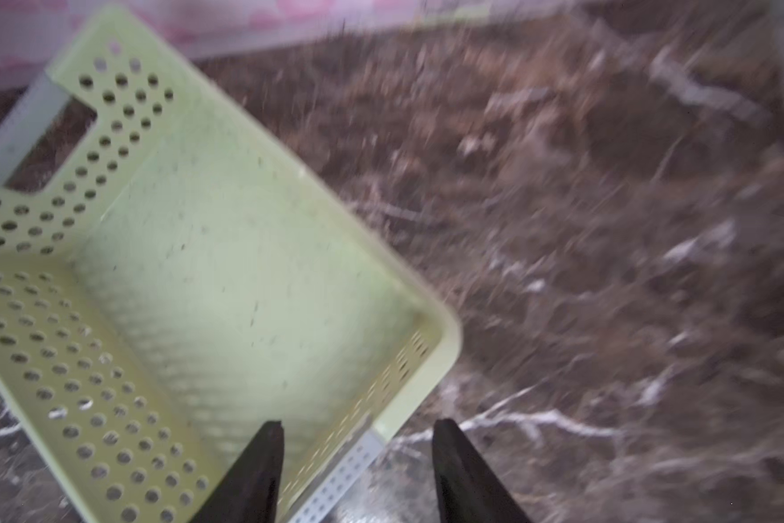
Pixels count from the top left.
For the fingertips to be even with the basket at 174,301, the arm must advance fifteen centimetres.
In this image, the basket at 174,301 sits on the gripper's left.
